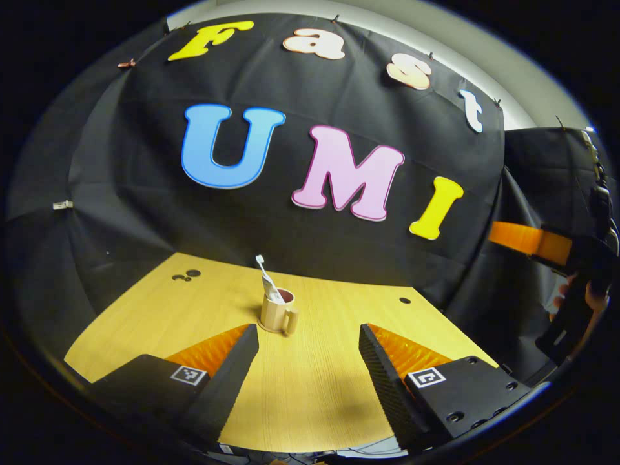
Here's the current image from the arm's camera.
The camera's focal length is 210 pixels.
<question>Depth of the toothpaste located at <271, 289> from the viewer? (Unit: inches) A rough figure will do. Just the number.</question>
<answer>18</answer>
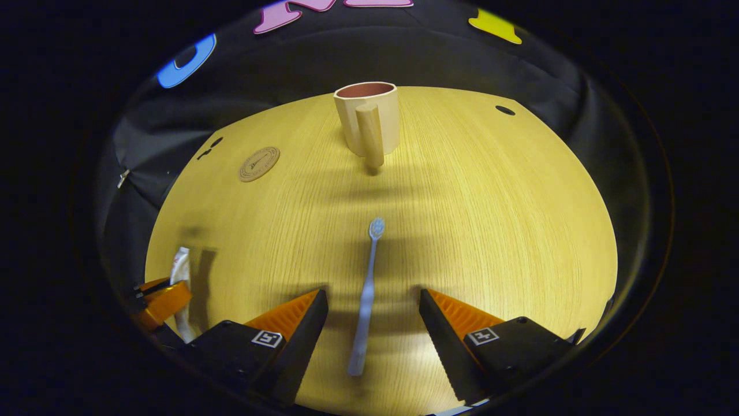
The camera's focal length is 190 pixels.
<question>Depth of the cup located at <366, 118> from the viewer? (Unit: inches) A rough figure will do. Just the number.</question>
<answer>6</answer>
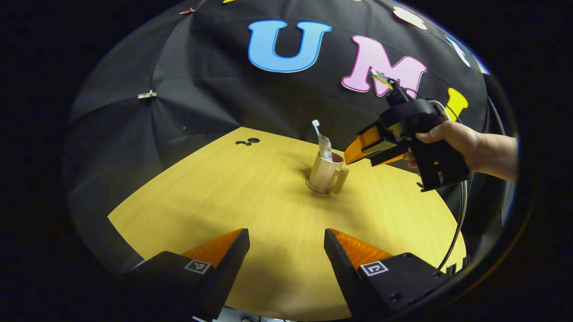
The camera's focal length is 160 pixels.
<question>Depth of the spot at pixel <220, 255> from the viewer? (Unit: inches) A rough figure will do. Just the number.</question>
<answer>3</answer>
